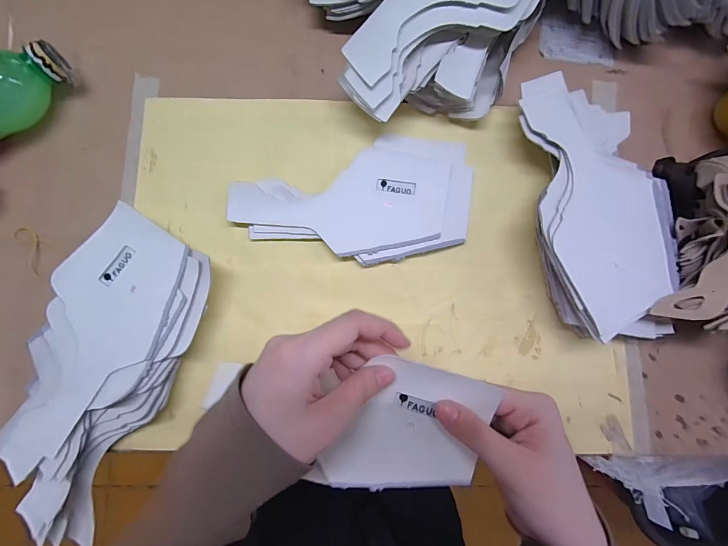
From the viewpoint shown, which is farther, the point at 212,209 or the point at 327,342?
the point at 212,209

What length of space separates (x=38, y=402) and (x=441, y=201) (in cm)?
36.2

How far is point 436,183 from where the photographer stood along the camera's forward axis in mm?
308

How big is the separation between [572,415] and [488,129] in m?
0.27

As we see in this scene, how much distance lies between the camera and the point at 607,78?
337 millimetres

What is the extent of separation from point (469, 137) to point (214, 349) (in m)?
0.30

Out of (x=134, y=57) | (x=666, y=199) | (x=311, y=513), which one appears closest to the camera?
(x=666, y=199)

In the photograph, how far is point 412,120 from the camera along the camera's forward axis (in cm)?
32.6

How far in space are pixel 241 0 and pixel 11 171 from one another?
268 millimetres

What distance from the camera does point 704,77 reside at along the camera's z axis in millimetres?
343

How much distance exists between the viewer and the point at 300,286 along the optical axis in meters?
0.31

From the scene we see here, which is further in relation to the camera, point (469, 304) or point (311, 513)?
point (311, 513)

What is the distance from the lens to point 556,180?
28.5 centimetres

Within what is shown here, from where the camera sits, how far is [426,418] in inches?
9.20

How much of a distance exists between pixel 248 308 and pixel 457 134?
0.25 meters

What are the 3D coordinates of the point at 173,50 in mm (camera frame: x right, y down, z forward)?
(-186, -217, 328)

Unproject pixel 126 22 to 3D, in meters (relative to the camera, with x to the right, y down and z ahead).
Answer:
(-0.231, -0.244, 0.327)

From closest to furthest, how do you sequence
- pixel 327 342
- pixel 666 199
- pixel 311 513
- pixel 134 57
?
1. pixel 327 342
2. pixel 666 199
3. pixel 134 57
4. pixel 311 513

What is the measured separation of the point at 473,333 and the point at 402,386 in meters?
0.11

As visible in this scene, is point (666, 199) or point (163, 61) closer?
point (666, 199)

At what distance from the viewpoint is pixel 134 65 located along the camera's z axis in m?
0.32

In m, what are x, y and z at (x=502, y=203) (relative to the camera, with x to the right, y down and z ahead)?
(0.129, -0.065, 0.323)

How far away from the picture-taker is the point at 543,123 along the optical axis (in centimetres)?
29.3
